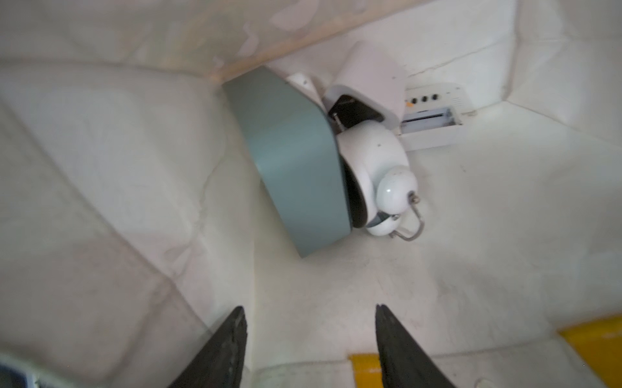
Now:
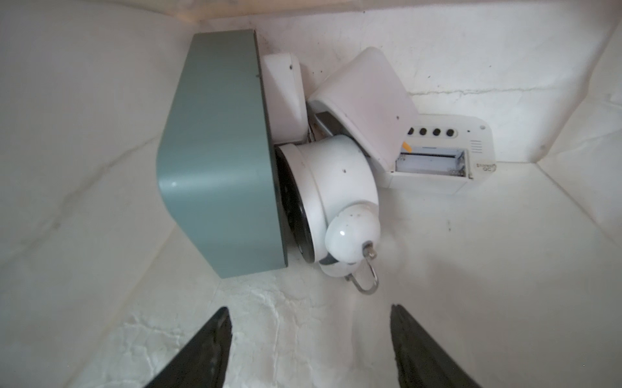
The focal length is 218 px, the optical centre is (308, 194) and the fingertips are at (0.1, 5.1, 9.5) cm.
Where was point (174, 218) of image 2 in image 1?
[269, 195]
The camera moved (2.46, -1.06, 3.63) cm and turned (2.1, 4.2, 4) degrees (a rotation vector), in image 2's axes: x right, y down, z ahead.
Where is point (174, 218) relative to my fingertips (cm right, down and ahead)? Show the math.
In image 1: (269, 195)
Lens distortion: small
Corrected for the turn = (269, 195) rotated by (-2.1, -4.2, -4) degrees = (253, 206)
Parallax in x = 253 - 174 = 79 px
Pixels from centre = 253 - 308 = -55 px
Depth = (focal length * move right - pixels from centre * move ahead) / parallax = (218 * 2.46 - (-55) * 3.63) / 79 = (536.28 - (-199.65)) / 79 = 735.93 / 79 = 9.3 cm
Right of the camera = (x - centre x) * depth / focal length = (174 - 308) * 9.3 / 218 = -5.7 cm
Down from the camera = (y - centre y) * depth / focal length = (218 - 194) * 9.3 / 218 = 1.0 cm
Offset = (right, down, depth) - fingertips = (-5.7, 1.0, 9.3) - (0.1, 5.1, 9.5) = (-5.8, -4.1, -0.2) cm
Is that point where the fingertips would close? no
